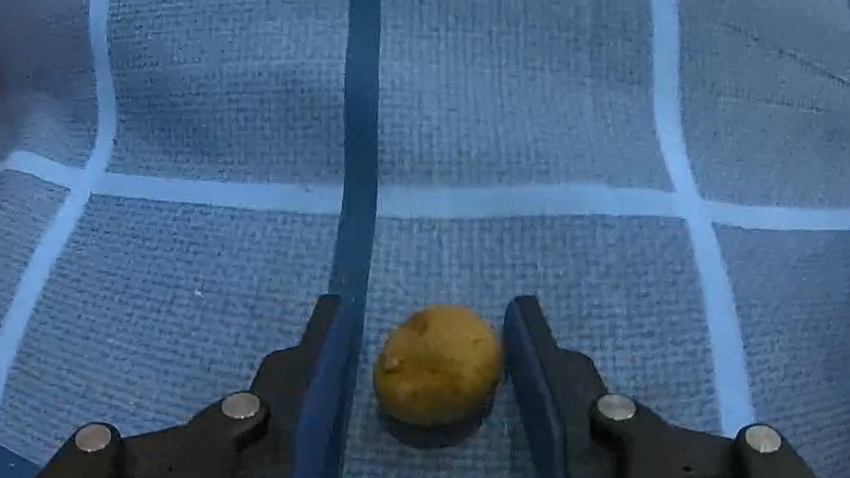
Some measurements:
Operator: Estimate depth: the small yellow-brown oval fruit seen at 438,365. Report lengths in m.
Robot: 0.099m
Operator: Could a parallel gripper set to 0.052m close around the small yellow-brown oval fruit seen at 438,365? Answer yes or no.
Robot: Yes
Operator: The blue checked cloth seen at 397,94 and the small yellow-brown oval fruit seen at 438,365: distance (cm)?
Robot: 8.7cm
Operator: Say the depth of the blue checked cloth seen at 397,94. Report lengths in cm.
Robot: 15.6cm
